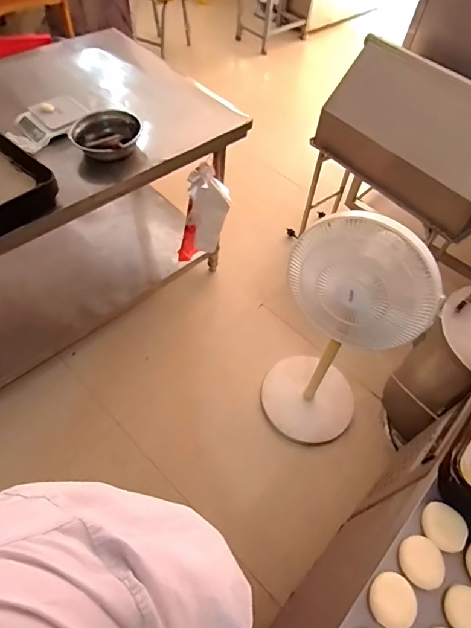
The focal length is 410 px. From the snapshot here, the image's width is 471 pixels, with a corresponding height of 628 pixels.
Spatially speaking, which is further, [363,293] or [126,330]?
[126,330]

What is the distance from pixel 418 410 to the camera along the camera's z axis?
4.423 ft

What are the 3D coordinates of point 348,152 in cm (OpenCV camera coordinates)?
(41.9, -60.1, 153.9)

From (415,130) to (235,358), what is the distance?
3.330ft

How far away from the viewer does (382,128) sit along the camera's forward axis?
141.5 cm

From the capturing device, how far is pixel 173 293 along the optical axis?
1710 millimetres

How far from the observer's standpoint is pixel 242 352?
5.425ft

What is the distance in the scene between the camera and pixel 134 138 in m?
1.133

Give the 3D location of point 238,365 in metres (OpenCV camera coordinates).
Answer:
(0.011, 0.203, 1.625)

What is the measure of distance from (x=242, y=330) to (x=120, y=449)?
0.670 metres

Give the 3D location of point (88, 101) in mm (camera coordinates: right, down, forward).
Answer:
(-449, -650, 1262)

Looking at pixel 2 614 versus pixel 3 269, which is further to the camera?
pixel 3 269

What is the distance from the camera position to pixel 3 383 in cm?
132.6

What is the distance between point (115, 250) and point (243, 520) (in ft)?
3.617

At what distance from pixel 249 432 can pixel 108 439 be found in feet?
1.613

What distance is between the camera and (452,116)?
4.176ft

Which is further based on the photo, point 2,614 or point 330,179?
point 330,179

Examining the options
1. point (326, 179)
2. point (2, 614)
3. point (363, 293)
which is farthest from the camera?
point (326, 179)

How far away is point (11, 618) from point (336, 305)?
0.853 metres

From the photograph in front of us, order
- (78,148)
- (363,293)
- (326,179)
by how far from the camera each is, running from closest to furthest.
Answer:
1. (363,293)
2. (78,148)
3. (326,179)

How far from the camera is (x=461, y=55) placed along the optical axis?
6.315 feet

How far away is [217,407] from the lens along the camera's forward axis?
5.052 feet

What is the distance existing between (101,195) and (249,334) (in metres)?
0.843
